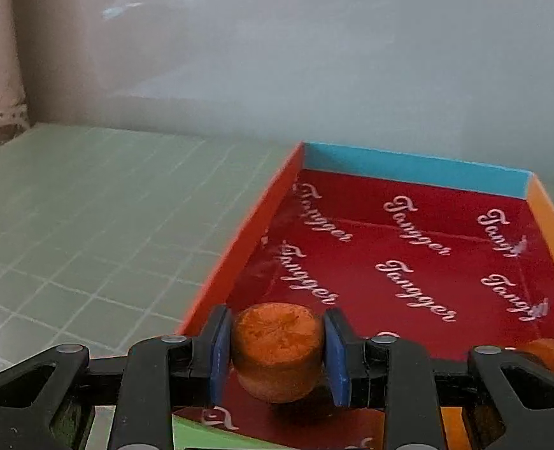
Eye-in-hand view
Input: Depth comparison between the spot at pixel (139,375) and the spot at pixel (424,147): which is farther?
Output: The spot at pixel (424,147).
Input: Looking at this photo, what's the depth of the spot at pixel (144,253)? No need to be exact.
Output: 303 millimeters.
Input: Tell me by how much the spot at pixel (291,268) is farther from the camera than the spot at pixel (239,298). No need to be exact.
Output: 68 millimeters.
